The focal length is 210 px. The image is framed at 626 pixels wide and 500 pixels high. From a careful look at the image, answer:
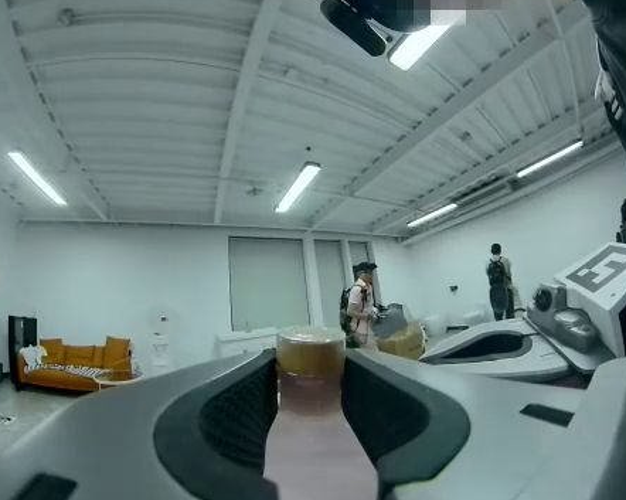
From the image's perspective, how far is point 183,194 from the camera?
3169 mm

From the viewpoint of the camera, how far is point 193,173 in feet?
8.90

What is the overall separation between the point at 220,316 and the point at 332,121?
3.70 metres

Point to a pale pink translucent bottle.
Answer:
[319, 473]

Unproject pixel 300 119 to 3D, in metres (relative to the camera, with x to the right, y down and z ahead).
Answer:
(-0.125, -1.447, 2.153)

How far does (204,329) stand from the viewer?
3.54 m

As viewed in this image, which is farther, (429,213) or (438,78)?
(429,213)

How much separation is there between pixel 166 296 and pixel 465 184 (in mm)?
5974

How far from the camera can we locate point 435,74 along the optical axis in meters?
1.62

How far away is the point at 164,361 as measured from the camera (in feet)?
9.14

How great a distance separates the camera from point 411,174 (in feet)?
11.60

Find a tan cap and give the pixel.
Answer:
(312, 351)

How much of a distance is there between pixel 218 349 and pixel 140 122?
12.173 ft

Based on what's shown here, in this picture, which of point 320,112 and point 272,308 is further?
point 272,308

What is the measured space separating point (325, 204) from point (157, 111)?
130.32 inches

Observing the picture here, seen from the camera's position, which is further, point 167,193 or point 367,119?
point 167,193

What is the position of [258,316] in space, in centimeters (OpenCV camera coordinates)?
(-111.4, 137.1, 418.7)

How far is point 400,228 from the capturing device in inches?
237.34

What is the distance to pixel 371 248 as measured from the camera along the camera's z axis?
5985mm

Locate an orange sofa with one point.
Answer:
[71,357]
